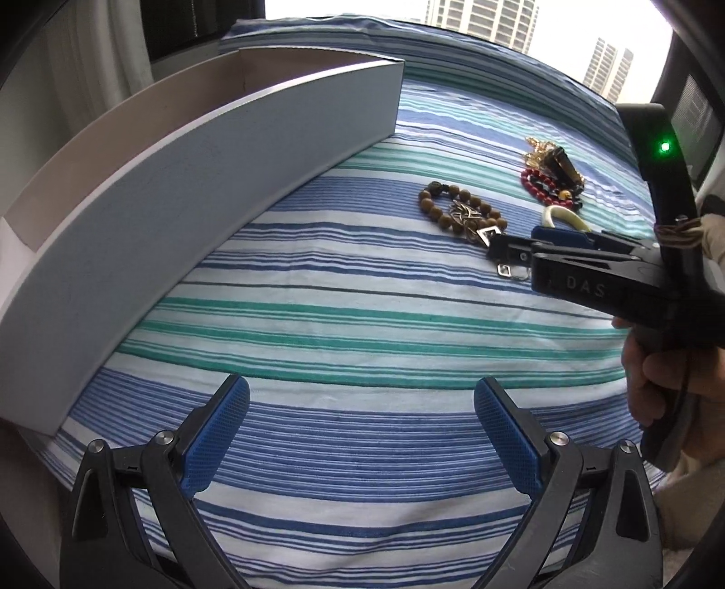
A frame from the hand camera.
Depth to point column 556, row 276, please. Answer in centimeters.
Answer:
10.7
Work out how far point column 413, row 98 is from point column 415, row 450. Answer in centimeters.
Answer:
48.4
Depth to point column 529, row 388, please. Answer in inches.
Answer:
6.0
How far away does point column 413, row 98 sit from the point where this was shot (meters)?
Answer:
0.372
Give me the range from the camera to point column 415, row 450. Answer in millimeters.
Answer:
134
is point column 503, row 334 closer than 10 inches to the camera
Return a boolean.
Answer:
True
